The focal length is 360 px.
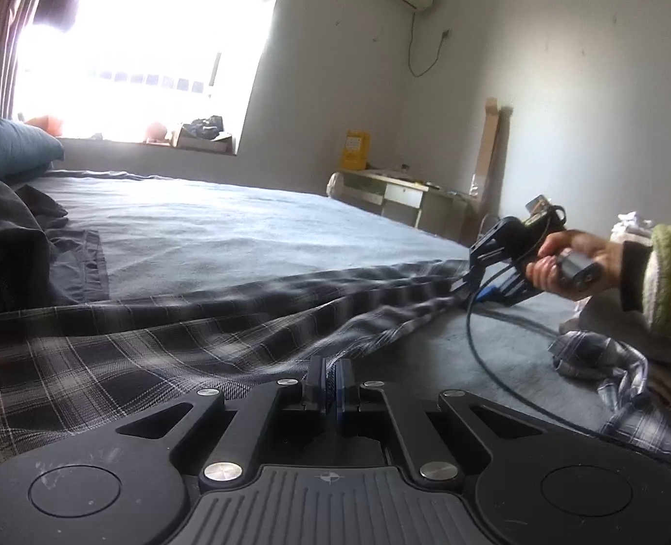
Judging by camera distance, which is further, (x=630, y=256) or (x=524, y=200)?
(x=524, y=200)

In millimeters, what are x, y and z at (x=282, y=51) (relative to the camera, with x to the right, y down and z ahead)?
(-328, -1382, 1970)

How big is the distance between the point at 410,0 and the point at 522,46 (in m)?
0.996

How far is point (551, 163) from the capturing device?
1732mm

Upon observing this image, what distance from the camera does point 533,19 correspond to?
5.482 feet

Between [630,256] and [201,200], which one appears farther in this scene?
[201,200]

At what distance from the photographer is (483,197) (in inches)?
80.89

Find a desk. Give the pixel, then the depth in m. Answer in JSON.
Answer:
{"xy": [403, 195], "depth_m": 2.009}

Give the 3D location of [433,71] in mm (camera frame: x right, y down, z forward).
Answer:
(724, -1488, 2344)

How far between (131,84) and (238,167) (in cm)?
110.8

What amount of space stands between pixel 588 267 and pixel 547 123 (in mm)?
1909

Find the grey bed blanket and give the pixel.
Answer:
(233,224)

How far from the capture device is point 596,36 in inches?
53.81

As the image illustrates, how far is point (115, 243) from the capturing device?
1.440ft

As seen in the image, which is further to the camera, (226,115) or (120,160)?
(226,115)

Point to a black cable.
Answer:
[495, 378]

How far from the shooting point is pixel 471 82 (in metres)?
2.115

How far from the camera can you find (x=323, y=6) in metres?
1.988

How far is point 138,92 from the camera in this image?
6.914 ft

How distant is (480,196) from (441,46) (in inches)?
48.87

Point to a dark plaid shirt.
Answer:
[136,350]
